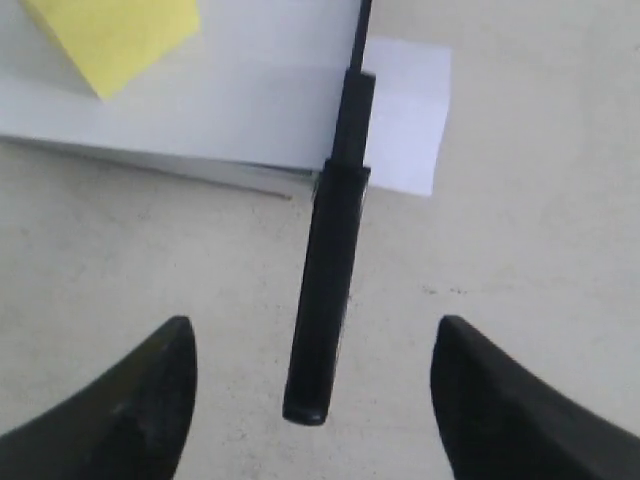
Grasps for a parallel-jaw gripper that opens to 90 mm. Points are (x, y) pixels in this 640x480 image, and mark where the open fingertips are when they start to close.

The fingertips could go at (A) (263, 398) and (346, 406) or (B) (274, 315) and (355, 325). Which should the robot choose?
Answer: B

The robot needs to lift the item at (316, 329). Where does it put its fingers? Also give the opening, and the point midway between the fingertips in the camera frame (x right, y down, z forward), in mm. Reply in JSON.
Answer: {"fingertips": [[282, 229], [373, 247]], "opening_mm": 42, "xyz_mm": [4, 9, 224]}

